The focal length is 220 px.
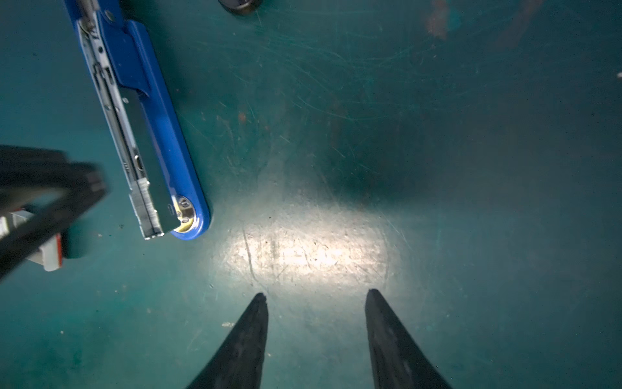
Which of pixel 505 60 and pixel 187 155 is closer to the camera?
pixel 505 60

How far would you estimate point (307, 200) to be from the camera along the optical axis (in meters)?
0.16

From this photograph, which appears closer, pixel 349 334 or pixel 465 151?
pixel 465 151

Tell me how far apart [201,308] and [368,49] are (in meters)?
0.23

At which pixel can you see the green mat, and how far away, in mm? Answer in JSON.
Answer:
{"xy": [403, 135], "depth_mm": 141}

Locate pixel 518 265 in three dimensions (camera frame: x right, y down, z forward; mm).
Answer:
(133, 53, 141)

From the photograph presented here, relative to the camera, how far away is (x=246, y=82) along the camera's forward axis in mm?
152

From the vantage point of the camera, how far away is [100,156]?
18.2 cm

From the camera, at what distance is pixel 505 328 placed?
0.488 ft

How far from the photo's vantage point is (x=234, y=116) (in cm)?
15.8

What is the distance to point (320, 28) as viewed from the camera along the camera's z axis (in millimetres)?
139

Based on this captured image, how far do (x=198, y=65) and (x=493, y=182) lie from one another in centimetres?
21.1

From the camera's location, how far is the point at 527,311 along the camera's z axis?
14.5cm

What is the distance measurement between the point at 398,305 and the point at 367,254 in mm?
42

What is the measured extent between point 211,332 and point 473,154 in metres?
0.24

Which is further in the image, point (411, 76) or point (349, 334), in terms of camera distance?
point (349, 334)

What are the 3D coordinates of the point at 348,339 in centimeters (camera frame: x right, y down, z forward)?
(2.8, 11.8, 17.0)

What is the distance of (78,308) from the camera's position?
0.705 feet
